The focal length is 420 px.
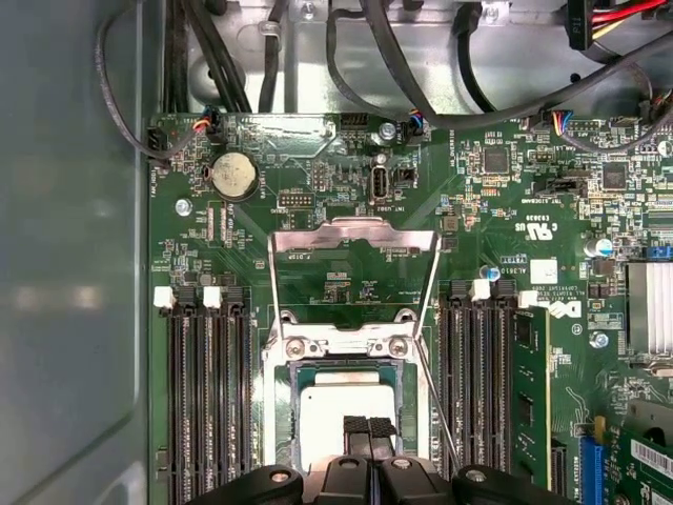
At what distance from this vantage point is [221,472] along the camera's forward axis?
0.615ft

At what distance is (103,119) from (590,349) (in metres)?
0.23

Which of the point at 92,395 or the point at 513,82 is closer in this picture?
the point at 92,395

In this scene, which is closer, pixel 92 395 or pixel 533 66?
pixel 92 395

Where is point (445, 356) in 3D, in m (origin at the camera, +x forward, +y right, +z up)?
(0.192, 0.051, -0.045)

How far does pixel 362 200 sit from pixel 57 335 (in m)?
0.13

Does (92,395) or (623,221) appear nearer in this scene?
(92,395)

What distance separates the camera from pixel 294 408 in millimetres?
187

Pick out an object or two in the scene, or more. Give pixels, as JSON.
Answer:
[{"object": "cpu cover", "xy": [351, 237]}]

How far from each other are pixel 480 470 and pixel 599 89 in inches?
8.12

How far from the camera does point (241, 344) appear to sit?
188 millimetres

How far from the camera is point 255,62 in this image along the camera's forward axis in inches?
8.30

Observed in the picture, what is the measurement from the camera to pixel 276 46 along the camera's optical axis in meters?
0.21

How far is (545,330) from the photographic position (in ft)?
0.53

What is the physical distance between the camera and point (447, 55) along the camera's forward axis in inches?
8.27

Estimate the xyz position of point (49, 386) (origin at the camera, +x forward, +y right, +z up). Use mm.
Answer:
(125, -86, -39)

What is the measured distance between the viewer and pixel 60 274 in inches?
5.10

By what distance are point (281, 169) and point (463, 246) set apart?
92 millimetres
